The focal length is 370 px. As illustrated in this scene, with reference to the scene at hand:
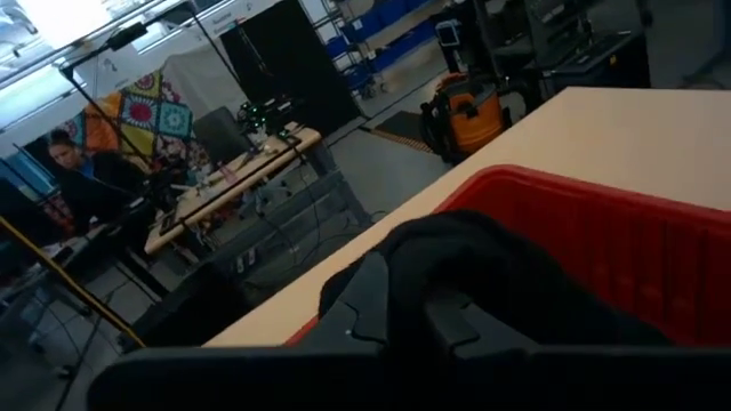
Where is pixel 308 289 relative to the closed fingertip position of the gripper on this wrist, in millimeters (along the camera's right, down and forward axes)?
(-156, 179, 797)

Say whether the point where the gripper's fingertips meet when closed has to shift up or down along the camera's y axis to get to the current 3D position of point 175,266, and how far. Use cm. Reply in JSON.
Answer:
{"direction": "down", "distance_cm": 32.5}

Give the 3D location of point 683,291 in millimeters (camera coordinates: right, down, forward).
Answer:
(359, 95, 417)

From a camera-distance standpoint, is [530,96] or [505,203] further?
[530,96]

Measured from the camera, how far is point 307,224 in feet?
8.563

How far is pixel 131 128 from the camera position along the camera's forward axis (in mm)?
3132

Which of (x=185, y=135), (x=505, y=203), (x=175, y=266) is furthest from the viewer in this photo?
(x=185, y=135)

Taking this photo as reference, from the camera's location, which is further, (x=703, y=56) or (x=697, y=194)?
(x=703, y=56)

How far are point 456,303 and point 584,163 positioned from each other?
903 millimetres

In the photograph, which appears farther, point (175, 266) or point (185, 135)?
point (185, 135)

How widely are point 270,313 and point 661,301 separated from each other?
2.539ft

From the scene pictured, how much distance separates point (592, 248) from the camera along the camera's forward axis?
1.590 feet

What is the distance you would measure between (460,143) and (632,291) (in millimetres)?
2146

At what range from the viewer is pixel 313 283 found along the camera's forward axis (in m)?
0.914

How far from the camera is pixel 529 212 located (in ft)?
1.749

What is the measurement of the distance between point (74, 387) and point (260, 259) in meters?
1.482

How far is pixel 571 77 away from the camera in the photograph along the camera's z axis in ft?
7.139

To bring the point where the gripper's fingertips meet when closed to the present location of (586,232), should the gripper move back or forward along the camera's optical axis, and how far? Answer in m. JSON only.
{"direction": "forward", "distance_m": 0.366}

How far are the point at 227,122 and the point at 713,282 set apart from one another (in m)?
3.345

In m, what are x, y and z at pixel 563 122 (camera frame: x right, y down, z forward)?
(0.539, -0.237, 1.014)

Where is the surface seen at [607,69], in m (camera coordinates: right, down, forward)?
(1.379, -0.808, 2.116)

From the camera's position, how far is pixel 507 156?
100.5 cm

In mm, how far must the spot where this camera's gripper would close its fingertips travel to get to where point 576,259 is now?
497

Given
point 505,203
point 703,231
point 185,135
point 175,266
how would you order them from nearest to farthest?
point 703,231, point 505,203, point 175,266, point 185,135

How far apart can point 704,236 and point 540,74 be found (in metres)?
2.381

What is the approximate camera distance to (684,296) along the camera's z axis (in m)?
0.419

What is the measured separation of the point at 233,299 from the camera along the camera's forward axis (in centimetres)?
201.7
